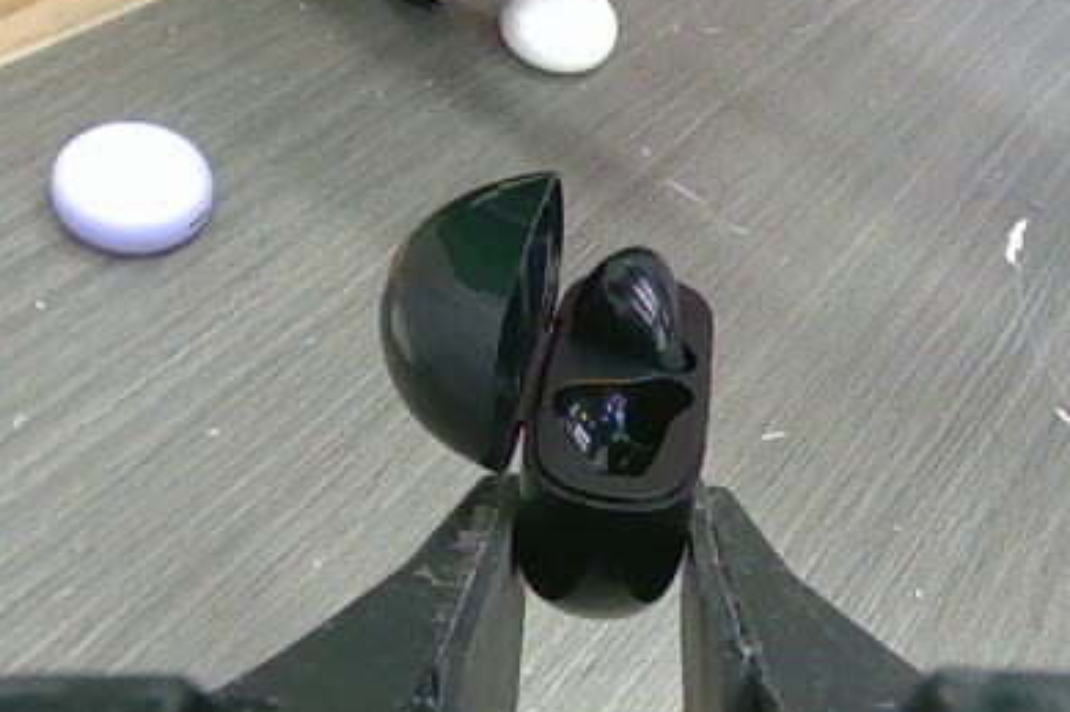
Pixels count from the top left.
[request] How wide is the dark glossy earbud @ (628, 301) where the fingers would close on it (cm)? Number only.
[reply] 1.2
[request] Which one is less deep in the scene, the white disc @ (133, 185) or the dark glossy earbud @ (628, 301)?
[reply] dark glossy earbud
